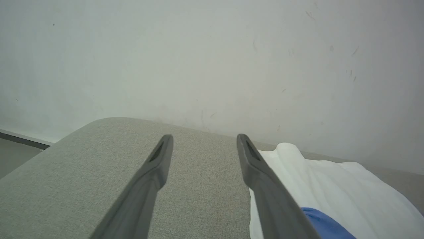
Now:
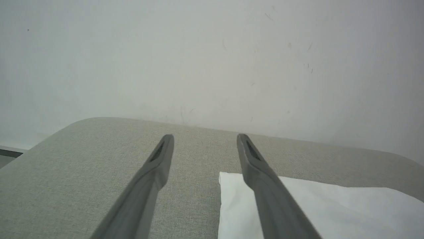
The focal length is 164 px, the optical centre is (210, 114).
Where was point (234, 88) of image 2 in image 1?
[261, 93]
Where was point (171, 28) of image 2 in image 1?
[197, 24]
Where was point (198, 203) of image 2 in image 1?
[218, 235]
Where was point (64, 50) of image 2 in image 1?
[88, 43]
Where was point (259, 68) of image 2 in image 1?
[291, 73]
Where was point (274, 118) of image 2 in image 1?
[303, 129]
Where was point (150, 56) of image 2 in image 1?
[173, 54]
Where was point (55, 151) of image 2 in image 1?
[68, 151]
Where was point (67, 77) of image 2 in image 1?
[89, 71]
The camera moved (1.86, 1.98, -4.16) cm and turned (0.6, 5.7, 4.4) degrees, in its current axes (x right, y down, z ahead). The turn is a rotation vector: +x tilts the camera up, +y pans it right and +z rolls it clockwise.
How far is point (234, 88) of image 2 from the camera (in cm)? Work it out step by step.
In image 1: (261, 93)
Lens distortion: small
Without the rotation = (261, 93) rotated by (-0.6, -5.7, -4.4) degrees = (242, 92)
Shift in x = 242 - 234 = 8 px, too small to triangulate
Depth by eye: about 56.7 cm
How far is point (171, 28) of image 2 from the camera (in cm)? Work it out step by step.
In image 1: (197, 24)
Lens distortion: small
Without the rotation = (197, 24) rotated by (-0.6, -5.7, -4.4) degrees = (174, 27)
Shift in x = 174 - 171 = 3 px, too small to triangulate
Depth by eye: about 49.0 cm
